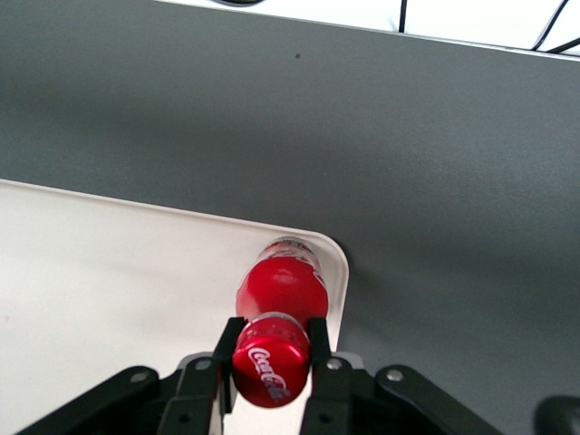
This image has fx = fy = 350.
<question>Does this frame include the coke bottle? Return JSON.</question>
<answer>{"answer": true}</answer>
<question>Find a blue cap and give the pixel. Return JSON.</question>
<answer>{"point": null}</answer>
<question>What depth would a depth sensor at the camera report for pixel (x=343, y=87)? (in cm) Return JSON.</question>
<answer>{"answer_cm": 31.0}</answer>
